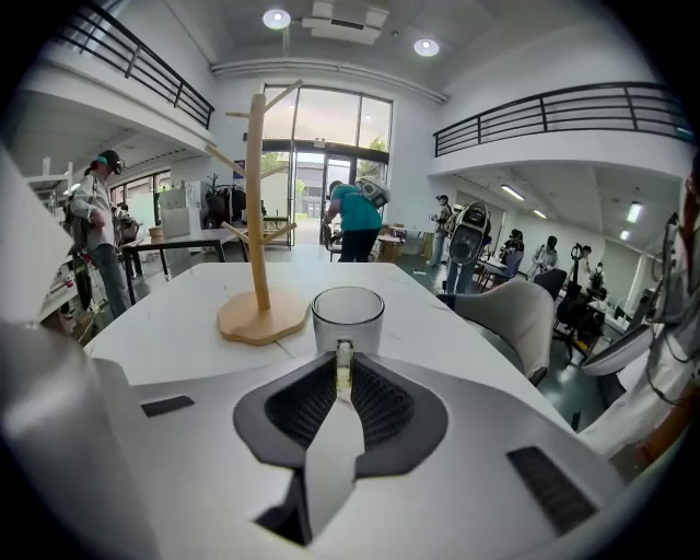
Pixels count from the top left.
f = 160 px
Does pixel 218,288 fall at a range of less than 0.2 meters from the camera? No.
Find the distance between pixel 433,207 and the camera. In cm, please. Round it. Around 410 centimeters.
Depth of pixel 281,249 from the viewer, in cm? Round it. Around 375 centimeters.
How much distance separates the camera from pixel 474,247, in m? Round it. Around 1.50 meters.
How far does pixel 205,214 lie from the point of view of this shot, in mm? Around 2876 millimeters.
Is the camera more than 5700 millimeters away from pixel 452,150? No.
